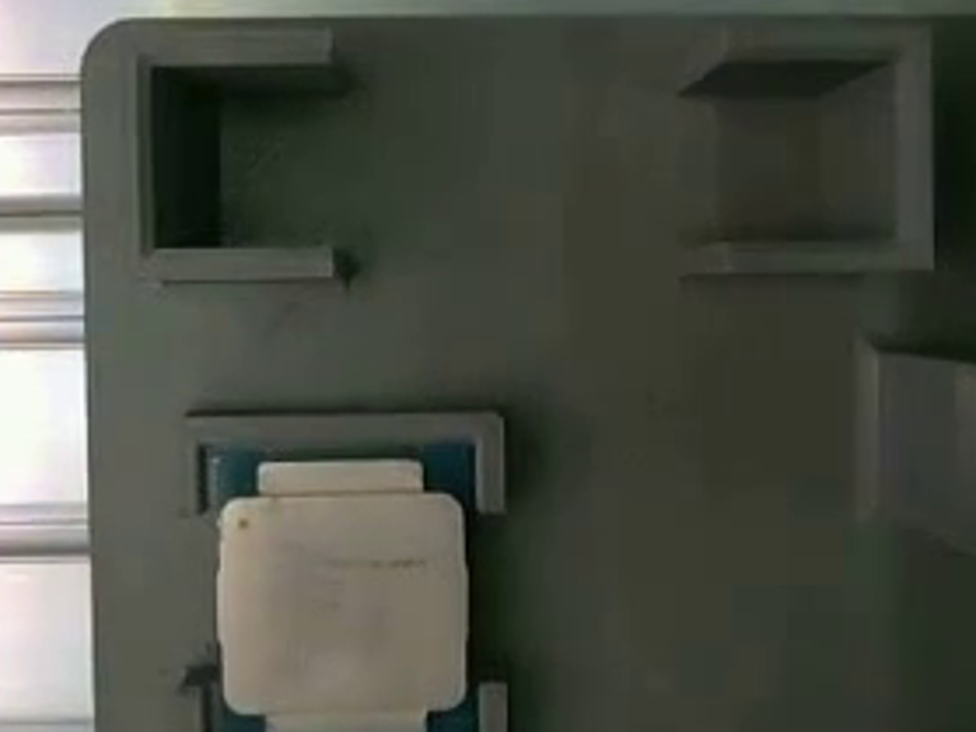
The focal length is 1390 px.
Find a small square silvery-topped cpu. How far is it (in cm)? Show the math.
Pixel: (348, 558)
Endpoints: (218, 602), (467, 602)
Span in the image = 467 - 218 = 249 px
Real span ≈ 4.3 cm
Distance = focal length × real span / span in the image = 1390 × 4.3 / 249 = 24.0 cm
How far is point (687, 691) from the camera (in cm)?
25.7
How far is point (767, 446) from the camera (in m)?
0.255
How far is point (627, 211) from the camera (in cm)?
25.2
